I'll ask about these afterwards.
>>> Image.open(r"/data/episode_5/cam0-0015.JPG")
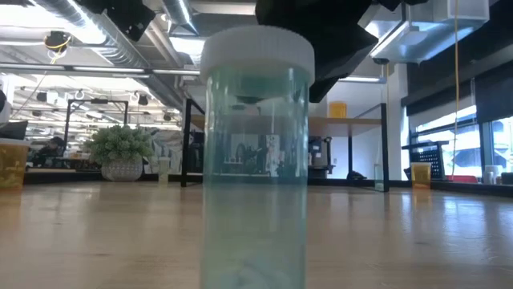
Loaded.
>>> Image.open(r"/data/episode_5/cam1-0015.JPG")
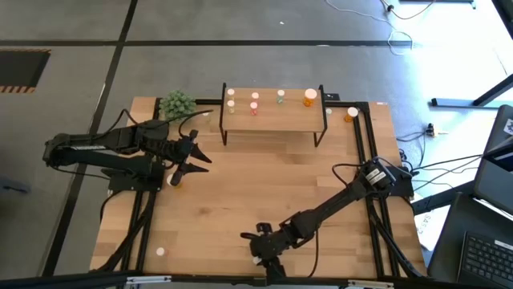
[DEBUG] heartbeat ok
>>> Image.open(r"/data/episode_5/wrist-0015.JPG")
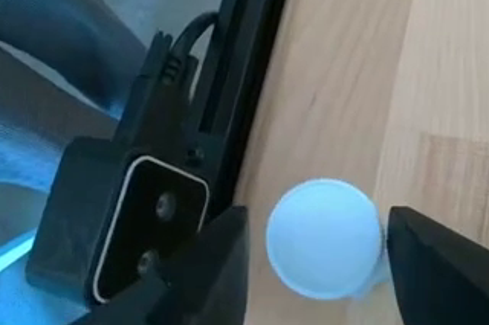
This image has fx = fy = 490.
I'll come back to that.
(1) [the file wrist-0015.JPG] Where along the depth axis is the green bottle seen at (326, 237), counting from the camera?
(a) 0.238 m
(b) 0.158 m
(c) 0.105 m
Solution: c
